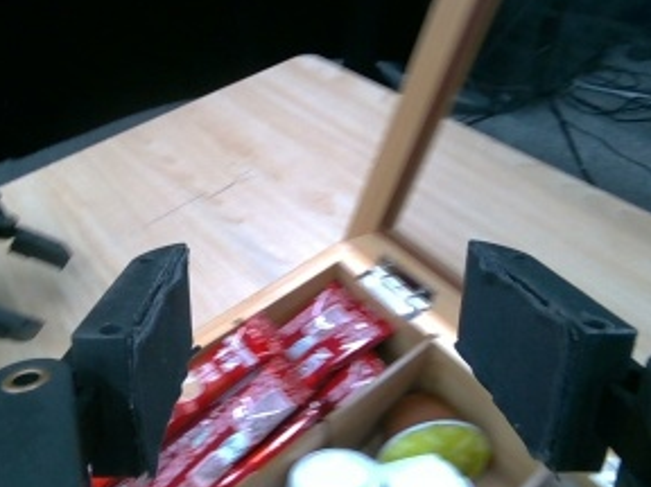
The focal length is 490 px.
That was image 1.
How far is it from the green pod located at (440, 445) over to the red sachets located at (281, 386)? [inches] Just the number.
3.0

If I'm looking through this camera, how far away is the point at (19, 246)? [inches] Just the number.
13.2

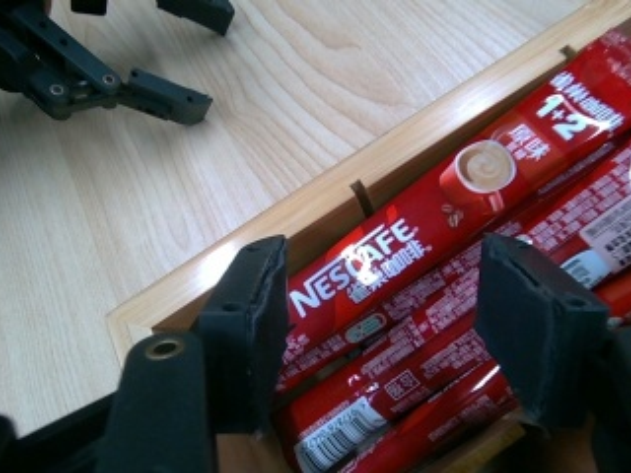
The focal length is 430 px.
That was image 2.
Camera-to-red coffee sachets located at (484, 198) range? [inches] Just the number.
4.3

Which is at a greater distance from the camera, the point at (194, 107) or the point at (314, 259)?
point at (194, 107)

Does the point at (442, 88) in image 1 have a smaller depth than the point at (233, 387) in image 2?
No

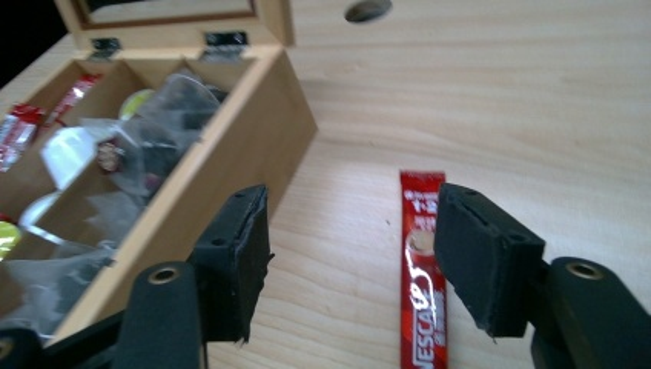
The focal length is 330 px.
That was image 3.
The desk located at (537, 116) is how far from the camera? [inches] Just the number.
8.4

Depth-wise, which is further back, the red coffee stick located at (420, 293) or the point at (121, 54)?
point at (121, 54)

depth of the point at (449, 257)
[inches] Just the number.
3.6

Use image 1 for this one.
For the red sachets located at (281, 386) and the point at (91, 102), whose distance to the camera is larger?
point at (91, 102)

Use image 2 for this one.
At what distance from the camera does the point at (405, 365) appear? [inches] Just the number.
4.7

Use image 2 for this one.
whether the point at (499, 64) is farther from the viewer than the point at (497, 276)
Yes

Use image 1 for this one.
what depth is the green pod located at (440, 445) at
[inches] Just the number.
8.9

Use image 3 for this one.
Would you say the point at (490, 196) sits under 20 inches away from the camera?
Yes

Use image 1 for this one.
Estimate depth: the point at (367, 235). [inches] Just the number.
11.0

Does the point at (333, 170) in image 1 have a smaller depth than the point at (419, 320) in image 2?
No

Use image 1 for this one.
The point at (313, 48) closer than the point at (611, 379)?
No

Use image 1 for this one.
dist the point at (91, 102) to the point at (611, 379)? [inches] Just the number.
45.8

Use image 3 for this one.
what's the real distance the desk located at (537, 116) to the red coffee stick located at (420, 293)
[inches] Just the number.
5.6

